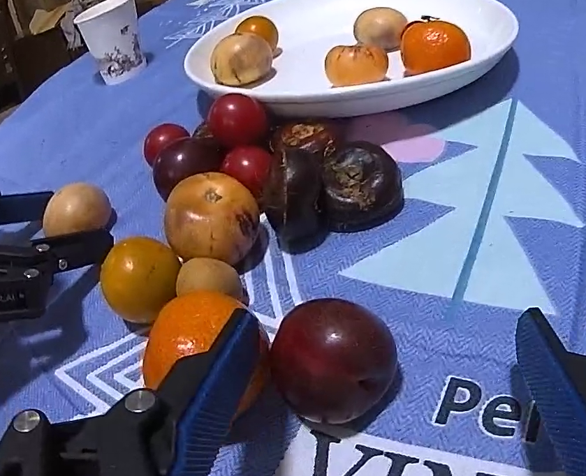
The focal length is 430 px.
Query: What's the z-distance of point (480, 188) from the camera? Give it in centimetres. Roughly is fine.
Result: roughly 19 centimetres
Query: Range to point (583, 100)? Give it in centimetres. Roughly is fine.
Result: roughly 23 centimetres
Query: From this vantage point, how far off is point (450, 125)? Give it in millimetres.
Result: roughly 234 millimetres
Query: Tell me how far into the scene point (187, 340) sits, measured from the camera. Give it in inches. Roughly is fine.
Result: roughly 5 inches
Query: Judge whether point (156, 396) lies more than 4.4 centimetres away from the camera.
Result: yes
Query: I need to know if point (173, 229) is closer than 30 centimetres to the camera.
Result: yes
